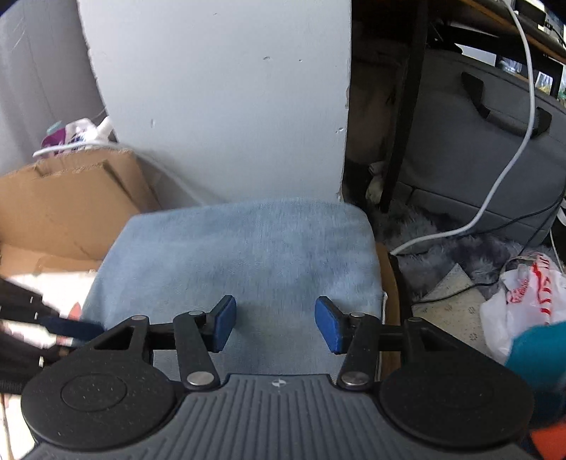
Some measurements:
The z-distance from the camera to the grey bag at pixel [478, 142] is 331 mm.
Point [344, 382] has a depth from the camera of 54 mm.
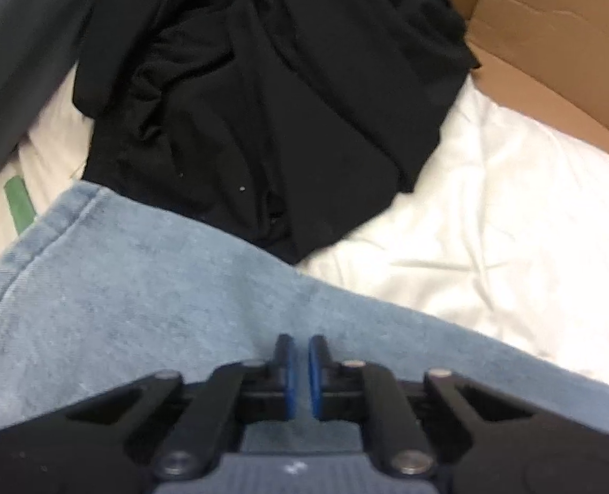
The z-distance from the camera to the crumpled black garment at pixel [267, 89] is 216 mm.
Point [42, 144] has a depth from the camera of 245 mm.
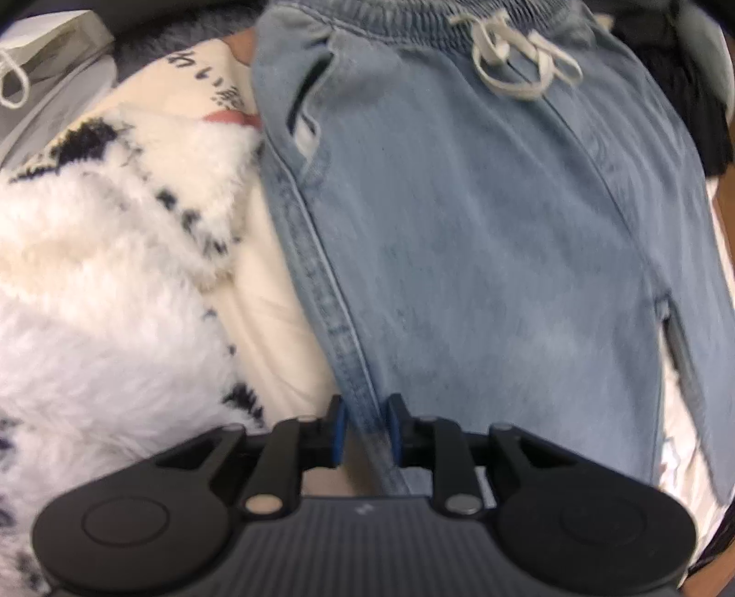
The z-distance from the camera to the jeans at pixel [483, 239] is 187 mm.
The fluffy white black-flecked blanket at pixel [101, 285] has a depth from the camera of 94 mm.
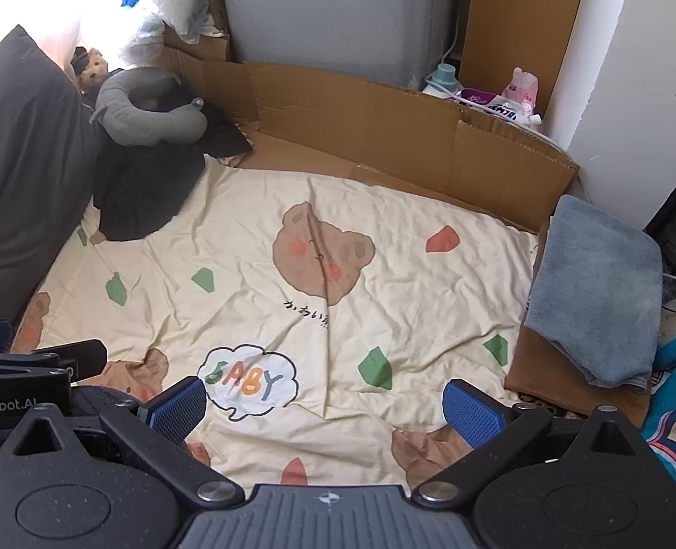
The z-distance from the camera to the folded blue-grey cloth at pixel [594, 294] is 502 mm.
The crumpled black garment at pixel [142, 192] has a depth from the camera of 760 mm.
